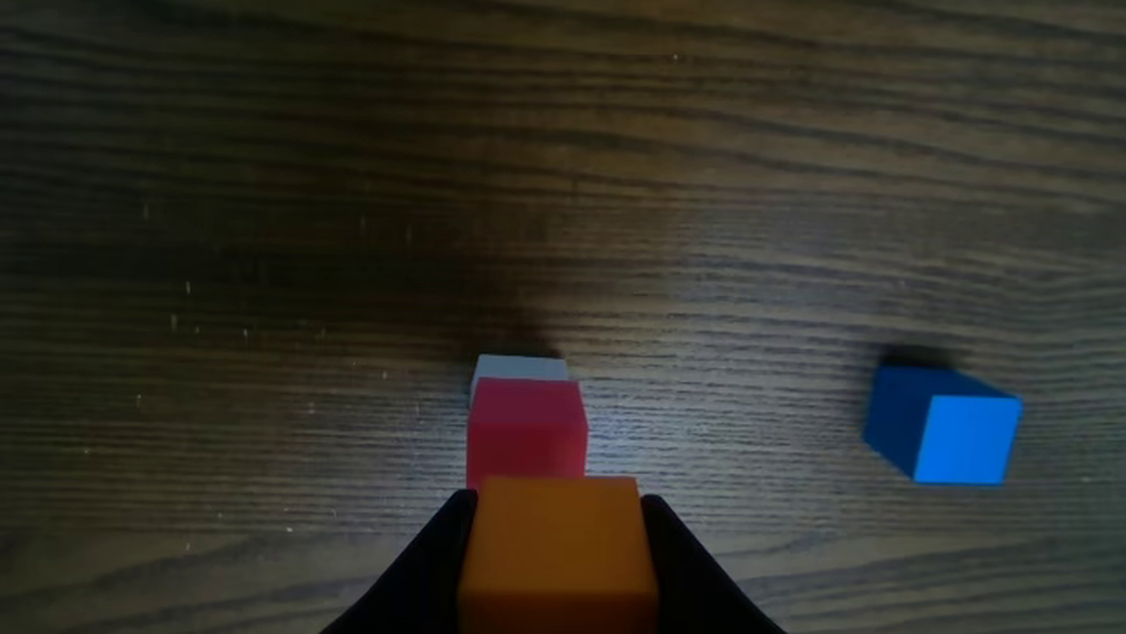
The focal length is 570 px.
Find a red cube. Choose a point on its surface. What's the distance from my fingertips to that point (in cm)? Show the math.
Where the fingertips would meet: pixel (551, 529), depth ≈ 9.6 cm
Red cube: pixel (526, 428), depth ≈ 12.1 cm
Ahead = object depth - fingertip depth = 12.1 - 9.6 = 2.5 cm
Right of the fingertips ≈ -0.5 cm
Down from the fingertips ≈ -1.2 cm
Straight-line distance = √(ahead² + right² + down²) = √(2.5² + (-0.5)² + (-1.2)²) = 2.8 cm
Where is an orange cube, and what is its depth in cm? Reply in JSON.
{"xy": [555, 562], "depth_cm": 7.7}
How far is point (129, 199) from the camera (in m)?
0.156
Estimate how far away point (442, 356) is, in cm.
17.0
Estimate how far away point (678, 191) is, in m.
0.162
